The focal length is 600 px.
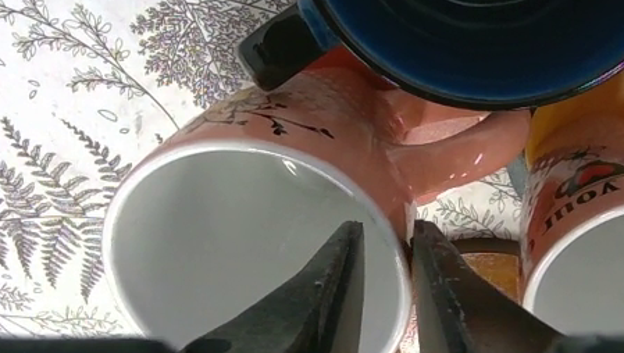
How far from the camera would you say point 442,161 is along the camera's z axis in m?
0.16

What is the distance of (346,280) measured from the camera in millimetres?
113

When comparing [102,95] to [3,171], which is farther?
[3,171]

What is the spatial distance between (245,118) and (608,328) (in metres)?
0.12

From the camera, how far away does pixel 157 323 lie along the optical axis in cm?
17.4

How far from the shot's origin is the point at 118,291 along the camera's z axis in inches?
6.63

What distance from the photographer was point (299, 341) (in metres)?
0.07

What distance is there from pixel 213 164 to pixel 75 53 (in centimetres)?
11.0

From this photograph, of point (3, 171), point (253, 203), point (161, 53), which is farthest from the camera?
point (3, 171)

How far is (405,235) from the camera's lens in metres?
0.15

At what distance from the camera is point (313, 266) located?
110mm

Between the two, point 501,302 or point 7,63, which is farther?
point 7,63

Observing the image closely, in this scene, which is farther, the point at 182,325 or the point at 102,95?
the point at 102,95

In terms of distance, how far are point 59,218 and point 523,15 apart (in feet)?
0.77

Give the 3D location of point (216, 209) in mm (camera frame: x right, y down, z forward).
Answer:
(-29, 10, 192)

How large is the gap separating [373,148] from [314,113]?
0.058 feet

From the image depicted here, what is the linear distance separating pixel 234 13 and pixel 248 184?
74mm

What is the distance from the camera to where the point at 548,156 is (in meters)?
0.20

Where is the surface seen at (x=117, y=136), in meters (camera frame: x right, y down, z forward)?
(-0.084, -0.018, 0.275)

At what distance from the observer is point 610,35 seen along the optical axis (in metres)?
0.13

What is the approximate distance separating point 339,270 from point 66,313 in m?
0.27

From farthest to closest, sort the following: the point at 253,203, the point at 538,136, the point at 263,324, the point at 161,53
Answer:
the point at 161,53 > the point at 538,136 > the point at 253,203 > the point at 263,324

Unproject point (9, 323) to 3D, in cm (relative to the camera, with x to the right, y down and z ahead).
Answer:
(-16.1, 7.8, 34.7)
